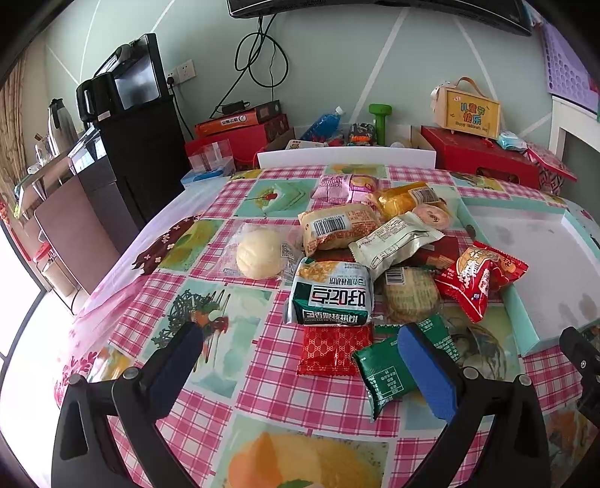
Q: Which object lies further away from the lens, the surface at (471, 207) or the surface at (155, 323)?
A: surface at (471, 207)
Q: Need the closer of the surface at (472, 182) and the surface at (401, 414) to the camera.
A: surface at (401, 414)
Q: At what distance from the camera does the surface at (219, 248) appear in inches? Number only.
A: 11.9
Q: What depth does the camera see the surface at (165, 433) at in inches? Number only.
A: 5.1
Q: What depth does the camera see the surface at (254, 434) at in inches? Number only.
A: 5.2
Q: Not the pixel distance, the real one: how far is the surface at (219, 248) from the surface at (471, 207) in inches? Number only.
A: 14.6
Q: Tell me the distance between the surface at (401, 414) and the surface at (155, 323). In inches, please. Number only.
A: 10.1
